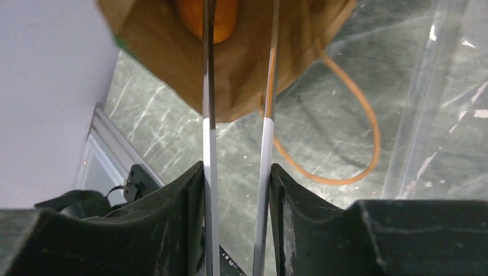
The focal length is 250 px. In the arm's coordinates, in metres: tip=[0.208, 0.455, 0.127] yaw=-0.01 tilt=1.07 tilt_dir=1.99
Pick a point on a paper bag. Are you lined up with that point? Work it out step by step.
Paper bag: pixel (153, 35)
Where the gripper would land if lowered vertically: (316, 161)
Error right in the image ≈ -0.079 m
Error up in the image ≈ 0.100 m
Image right, in the arm's axes = (cos(yaw), sin(yaw)) = (cos(-0.01), sin(-0.01)) = (1.000, -0.010)
Image up, in the arm's axes = (-sin(yaw), cos(yaw)) = (0.010, 1.000)
Move = error right × image right + error up × image up = -0.079 × (1.000, -0.010) + 0.100 × (0.010, 1.000) = (-0.078, 0.101) m
Goal = tip + move = (0.208, 0.455) + (-0.078, 0.101) = (0.130, 0.556) m
Distance to move = √((-0.078)² + 0.101²) = 0.128 m
Lined up (within 0.02 m)? 0.128 ≥ 0.02, so no
